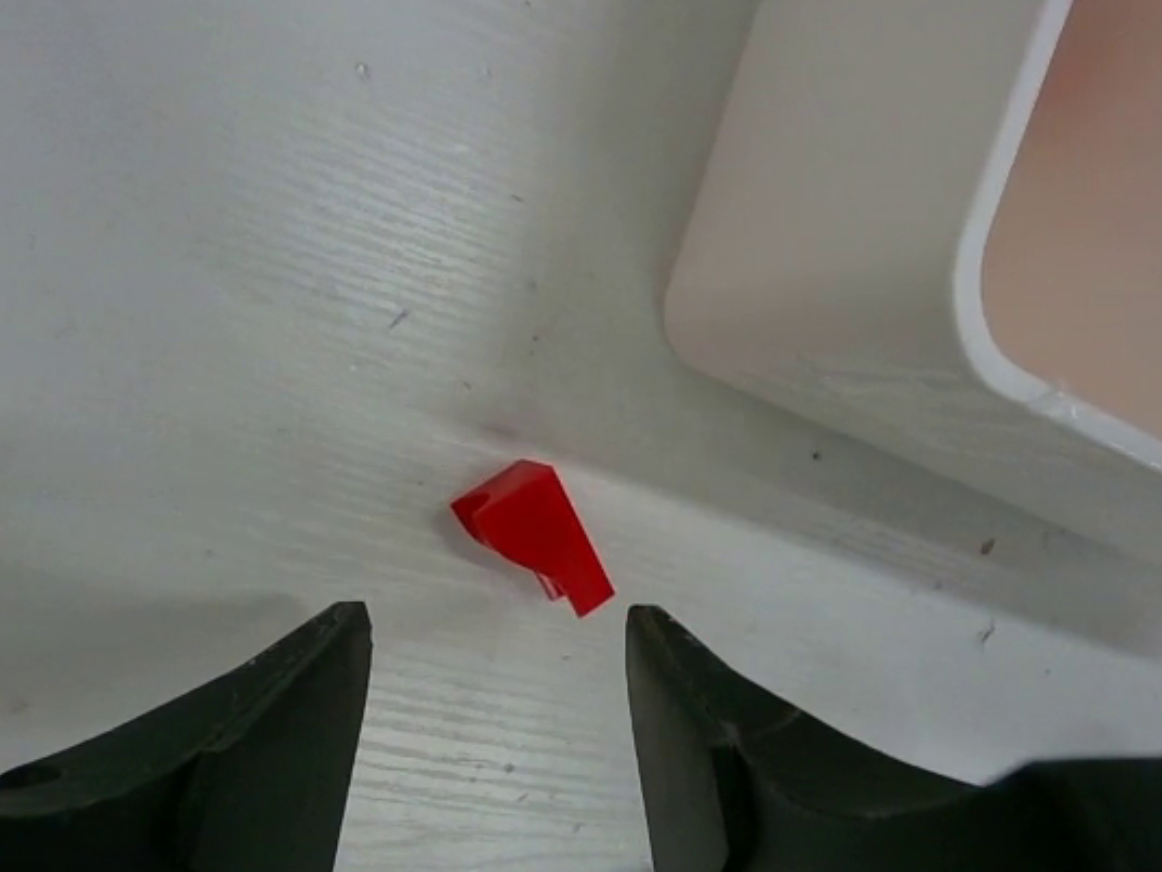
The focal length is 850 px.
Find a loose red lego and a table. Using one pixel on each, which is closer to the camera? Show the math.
Loose red lego: pixel (533, 537), depth ~ 17.0 cm
Table: pixel (169, 256), depth ~ 14.9 cm
Comparison: 14.9 < 17.0
Answer: table
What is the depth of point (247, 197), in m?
0.15
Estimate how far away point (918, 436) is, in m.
0.17
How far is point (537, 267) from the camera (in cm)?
17.5
